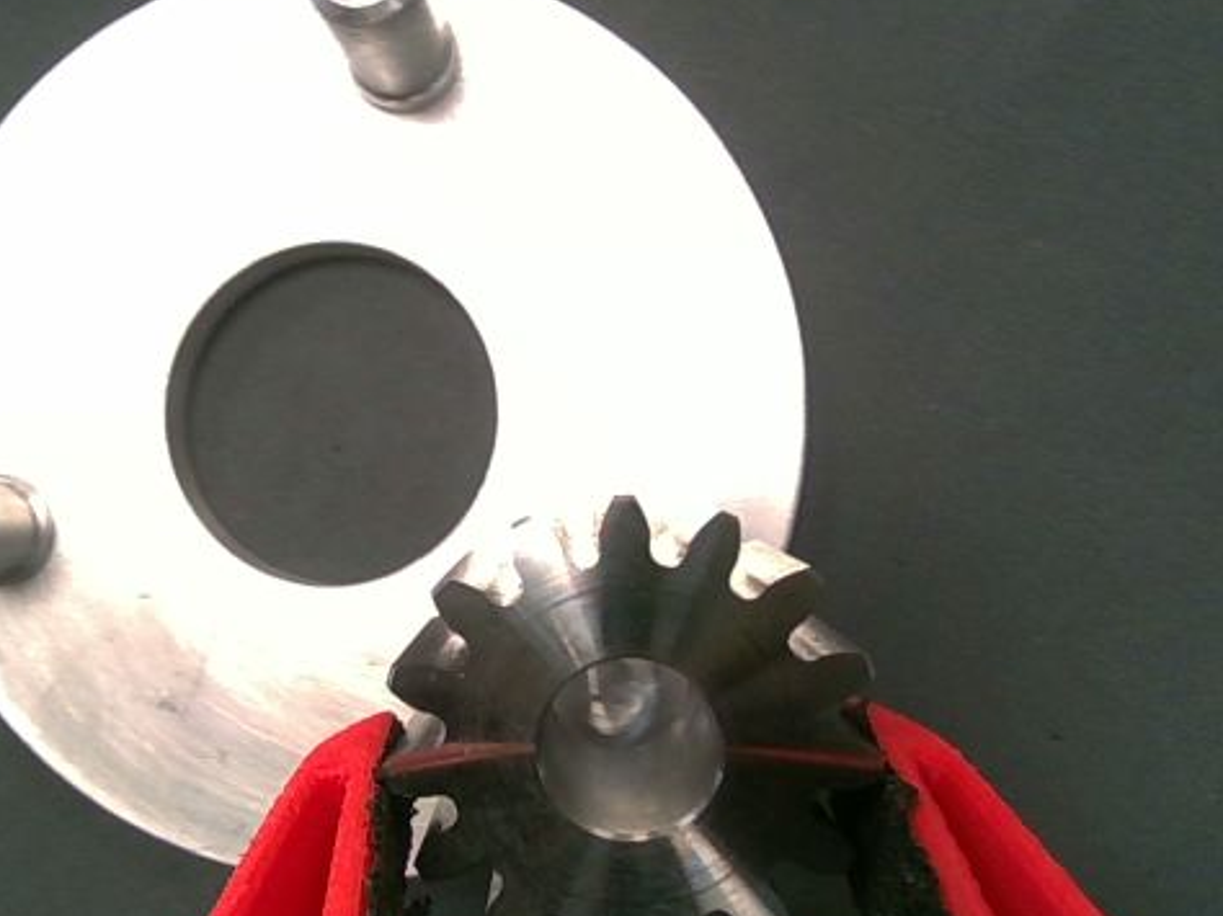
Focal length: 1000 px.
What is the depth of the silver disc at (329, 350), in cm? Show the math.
True size ≈ 11.0 cm
Edge pixels: (53, 511), (711, 129)
Size in the image = √((711 - 53)² + (511 - 129)²) = 761 px
Distance = focal length × true size / size in the image = 1000 × 11.0 / 761 = 14.5 cm
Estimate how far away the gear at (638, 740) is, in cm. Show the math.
True size ≈ 3.6 cm
Edge pixels: (454, 805), (866, 661)
Size in the image = √((866 - 454)² + (805 - 661)²) = 436 px
Distance = focal length × true size / size in the image = 1000 × 3.6 / 436 = 8.3 cm
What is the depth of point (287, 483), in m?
0.15
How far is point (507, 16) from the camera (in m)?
0.14
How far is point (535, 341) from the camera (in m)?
0.14
